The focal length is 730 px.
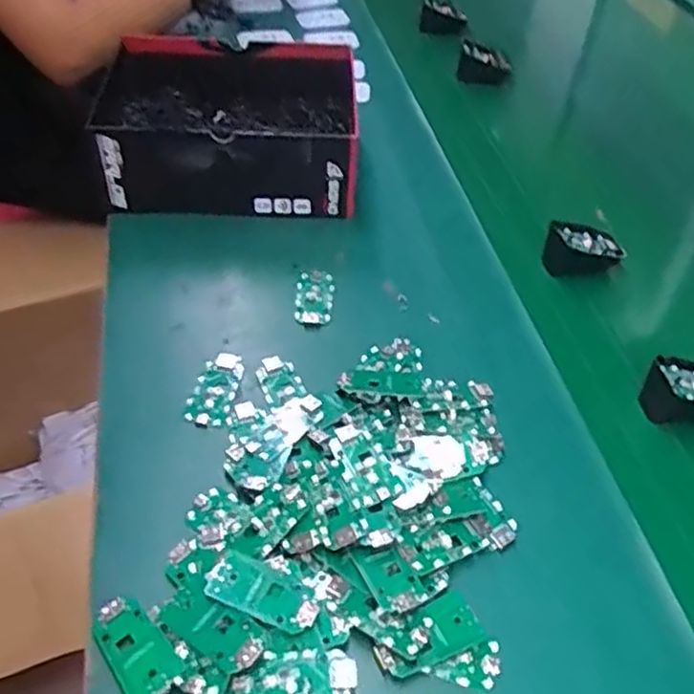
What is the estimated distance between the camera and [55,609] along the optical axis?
0.83 m

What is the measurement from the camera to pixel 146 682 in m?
0.39

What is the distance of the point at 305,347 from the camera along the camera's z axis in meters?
0.59

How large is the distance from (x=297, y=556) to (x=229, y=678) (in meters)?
0.08

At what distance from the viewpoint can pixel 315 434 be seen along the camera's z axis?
19.91 inches

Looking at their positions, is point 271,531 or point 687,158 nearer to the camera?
point 271,531

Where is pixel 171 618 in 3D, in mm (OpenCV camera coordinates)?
(-99, 154, 412)

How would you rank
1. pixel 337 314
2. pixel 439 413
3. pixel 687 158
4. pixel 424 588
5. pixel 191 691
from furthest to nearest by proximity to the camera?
pixel 687 158, pixel 337 314, pixel 439 413, pixel 424 588, pixel 191 691

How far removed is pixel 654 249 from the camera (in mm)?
1548

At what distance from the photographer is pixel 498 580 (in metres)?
0.45

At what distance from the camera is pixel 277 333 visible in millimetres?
592

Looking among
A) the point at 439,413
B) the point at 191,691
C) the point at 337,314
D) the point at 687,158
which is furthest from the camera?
the point at 687,158

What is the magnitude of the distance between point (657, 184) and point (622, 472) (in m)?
1.13

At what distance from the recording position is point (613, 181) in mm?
1561

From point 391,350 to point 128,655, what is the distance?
288 millimetres

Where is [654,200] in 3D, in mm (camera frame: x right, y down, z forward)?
(644, -307, 1525)

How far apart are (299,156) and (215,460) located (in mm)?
291

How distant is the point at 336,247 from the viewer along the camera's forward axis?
26.68 inches

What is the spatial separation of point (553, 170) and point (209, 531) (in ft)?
4.52

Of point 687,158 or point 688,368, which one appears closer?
point 688,368

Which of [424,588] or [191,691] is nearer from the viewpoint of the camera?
[191,691]

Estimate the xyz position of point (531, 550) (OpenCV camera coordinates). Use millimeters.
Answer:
(117, 129, 461)

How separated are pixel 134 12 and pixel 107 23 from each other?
42 millimetres
